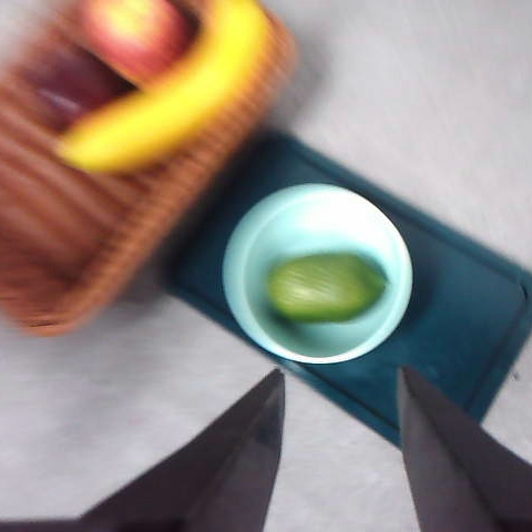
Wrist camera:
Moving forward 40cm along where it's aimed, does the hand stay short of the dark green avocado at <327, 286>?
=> no
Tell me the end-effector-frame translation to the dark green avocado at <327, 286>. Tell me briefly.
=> You'd move 0.8cm to the left, 6.4cm down and 20.5cm forward.
